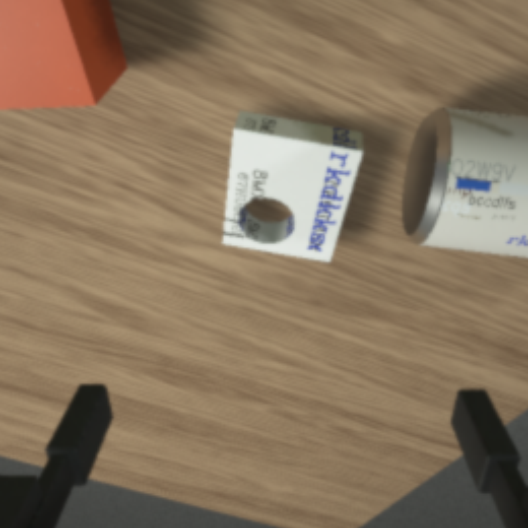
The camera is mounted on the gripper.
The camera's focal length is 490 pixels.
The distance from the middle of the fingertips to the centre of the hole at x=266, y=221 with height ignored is 57 millimetres.
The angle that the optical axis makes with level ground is 48 deg.
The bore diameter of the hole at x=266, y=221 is 33 millimetres.
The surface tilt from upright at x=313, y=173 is 90 deg.
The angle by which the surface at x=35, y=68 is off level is 0 deg.
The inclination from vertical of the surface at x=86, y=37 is 0 deg.
